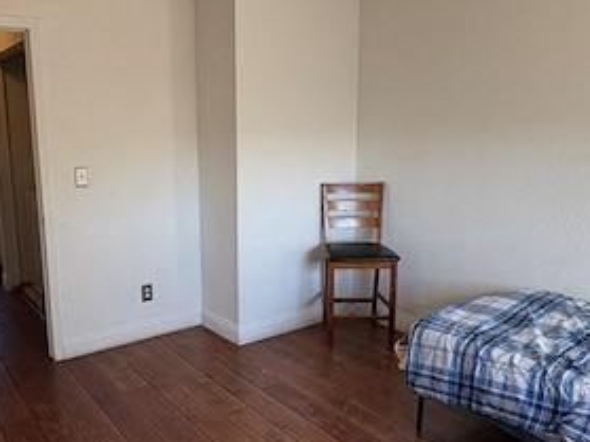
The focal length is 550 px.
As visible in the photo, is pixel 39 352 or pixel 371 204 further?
pixel 371 204

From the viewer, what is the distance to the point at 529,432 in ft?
7.32

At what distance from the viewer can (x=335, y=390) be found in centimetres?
304

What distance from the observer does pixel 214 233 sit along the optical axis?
3.64 m

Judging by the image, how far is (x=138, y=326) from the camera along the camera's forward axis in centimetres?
355

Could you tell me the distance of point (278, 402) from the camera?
2.86 m

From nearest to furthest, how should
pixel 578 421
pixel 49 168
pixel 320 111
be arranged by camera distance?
1. pixel 578 421
2. pixel 49 168
3. pixel 320 111

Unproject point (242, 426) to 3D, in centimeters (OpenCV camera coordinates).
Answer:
(-28, 98, 263)

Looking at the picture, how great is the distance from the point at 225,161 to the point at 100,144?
2.57 feet

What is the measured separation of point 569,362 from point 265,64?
2210 millimetres

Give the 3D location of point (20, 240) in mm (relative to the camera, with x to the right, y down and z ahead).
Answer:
(-2481, 171, 4561)

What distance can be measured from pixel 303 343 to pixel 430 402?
3.01ft

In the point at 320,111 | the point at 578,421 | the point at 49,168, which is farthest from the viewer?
the point at 320,111

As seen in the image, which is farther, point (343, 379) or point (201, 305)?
point (201, 305)

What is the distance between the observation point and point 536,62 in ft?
10.2

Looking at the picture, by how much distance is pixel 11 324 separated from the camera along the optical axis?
3.74m

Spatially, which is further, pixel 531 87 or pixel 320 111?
pixel 320 111

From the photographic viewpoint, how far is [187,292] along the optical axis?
12.4ft

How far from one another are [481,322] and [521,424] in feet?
1.64

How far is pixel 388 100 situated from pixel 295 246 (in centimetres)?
114

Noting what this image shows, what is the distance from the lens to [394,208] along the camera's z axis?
12.8 feet

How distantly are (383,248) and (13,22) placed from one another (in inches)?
106

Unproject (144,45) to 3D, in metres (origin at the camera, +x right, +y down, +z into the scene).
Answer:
(-0.96, -1.09, 3.30)
